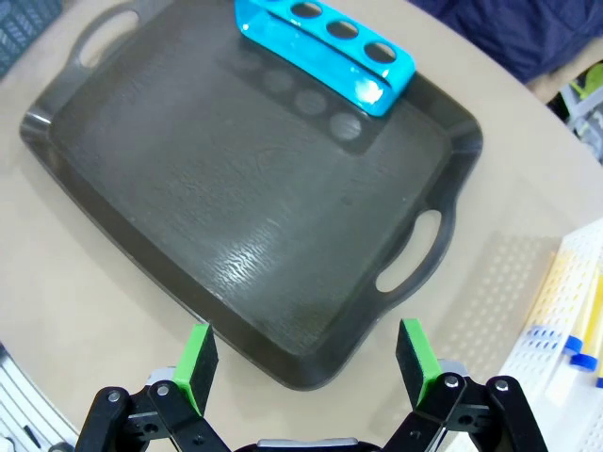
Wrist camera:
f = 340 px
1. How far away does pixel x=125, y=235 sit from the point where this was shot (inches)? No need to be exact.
~10 inches.
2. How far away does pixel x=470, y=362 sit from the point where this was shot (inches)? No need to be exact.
~11 inches.
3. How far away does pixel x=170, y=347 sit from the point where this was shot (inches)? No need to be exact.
~10 inches.
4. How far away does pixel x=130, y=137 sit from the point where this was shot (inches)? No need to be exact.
~11 inches.
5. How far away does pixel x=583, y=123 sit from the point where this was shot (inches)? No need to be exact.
~47 inches.
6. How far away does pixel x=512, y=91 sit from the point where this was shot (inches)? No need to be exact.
~13 inches.
